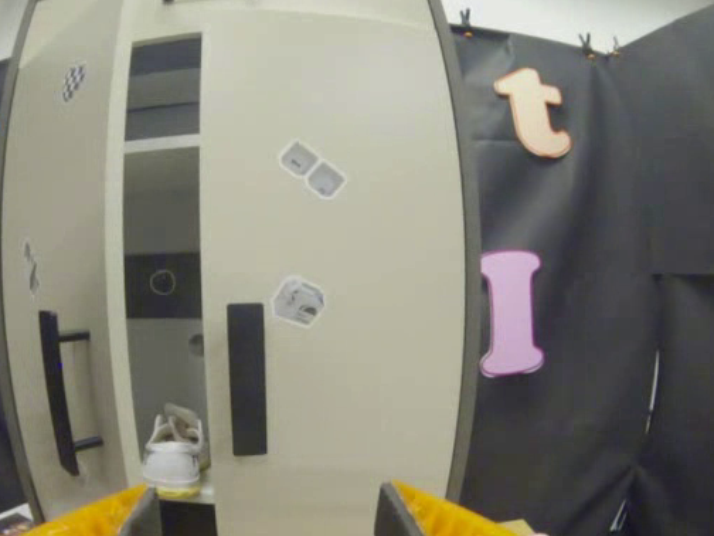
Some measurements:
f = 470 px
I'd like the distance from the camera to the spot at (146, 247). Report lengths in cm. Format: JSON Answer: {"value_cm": 70.5}
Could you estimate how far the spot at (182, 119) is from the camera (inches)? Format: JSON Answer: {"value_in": 28.2}
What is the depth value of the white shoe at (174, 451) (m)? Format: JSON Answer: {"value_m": 0.445}
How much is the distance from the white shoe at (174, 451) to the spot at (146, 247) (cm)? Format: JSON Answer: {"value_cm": 41.2}
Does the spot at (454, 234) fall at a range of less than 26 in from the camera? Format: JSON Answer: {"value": true}
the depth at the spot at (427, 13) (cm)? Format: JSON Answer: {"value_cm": 47.5}
